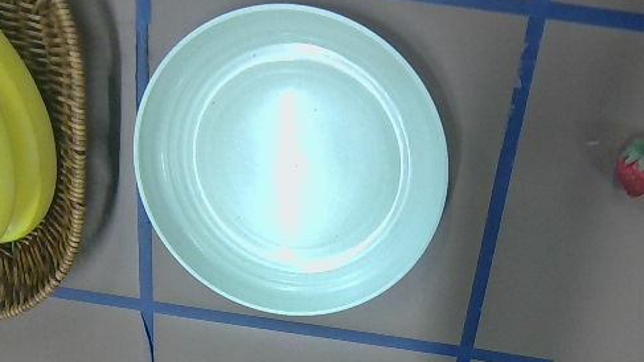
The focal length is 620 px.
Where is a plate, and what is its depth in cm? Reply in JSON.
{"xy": [291, 157], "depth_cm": 39.7}
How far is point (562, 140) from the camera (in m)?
0.388
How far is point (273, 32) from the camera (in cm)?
36.0
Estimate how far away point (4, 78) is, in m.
0.355
